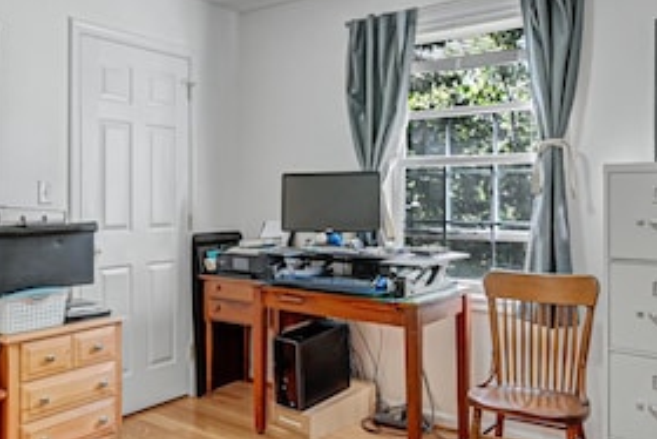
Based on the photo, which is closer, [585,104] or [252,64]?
[585,104]

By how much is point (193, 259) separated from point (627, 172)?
8.47 feet

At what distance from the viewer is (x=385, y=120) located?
12.3 ft

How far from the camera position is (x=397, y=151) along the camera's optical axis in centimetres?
385

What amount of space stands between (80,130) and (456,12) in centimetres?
215

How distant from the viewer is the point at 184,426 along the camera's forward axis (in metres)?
3.60

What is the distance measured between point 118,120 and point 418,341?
2.04 m

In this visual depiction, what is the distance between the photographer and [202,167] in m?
4.21

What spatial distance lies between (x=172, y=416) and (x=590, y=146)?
8.72 ft

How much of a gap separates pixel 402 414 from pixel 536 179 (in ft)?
4.87

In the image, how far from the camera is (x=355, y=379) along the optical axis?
13.1ft

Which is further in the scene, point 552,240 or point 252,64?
point 252,64

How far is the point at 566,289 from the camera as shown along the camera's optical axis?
2865mm

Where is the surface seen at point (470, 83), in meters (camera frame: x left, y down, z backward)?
(-0.77, -0.77, -3.68)

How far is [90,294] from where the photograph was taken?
3488 millimetres

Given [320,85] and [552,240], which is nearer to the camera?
[552,240]

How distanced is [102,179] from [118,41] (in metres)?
0.81

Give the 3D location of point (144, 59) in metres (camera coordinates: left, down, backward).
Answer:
(1.12, -0.97, -3.74)

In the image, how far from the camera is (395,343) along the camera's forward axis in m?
3.92

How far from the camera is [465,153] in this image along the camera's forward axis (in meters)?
3.70

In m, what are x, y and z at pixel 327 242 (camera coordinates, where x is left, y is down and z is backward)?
(0.03, 0.12, -3.76)
